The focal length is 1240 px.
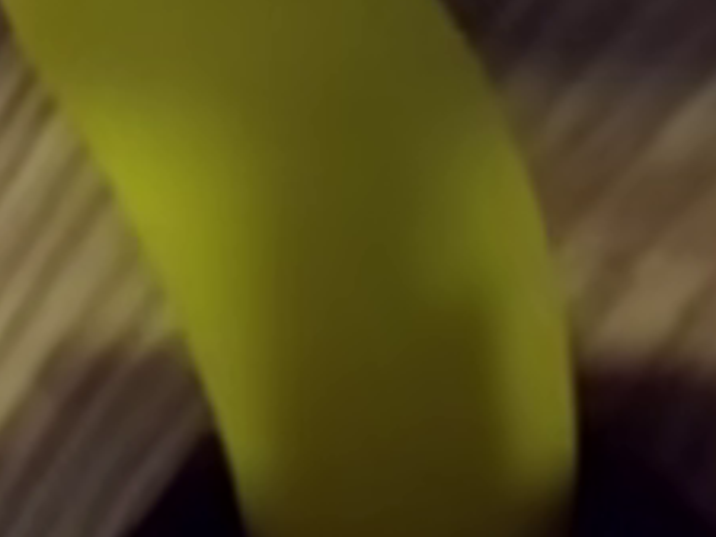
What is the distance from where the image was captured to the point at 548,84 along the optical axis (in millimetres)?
137

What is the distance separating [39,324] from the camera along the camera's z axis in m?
0.156

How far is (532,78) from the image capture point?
13.7cm

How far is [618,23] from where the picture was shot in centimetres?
13.3

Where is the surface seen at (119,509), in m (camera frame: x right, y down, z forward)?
(-0.032, 0.033, 0.163)

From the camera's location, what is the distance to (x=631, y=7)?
0.133 m

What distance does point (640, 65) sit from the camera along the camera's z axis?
0.135 metres

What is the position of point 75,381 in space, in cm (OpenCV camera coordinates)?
(-3.7, 1.5, 15.8)

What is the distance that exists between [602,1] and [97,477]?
8.9 cm

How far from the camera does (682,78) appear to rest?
13.5 centimetres

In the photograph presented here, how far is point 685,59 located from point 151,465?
85 mm

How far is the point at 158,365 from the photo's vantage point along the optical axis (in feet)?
0.513

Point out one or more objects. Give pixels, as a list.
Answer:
- banana (343,298)
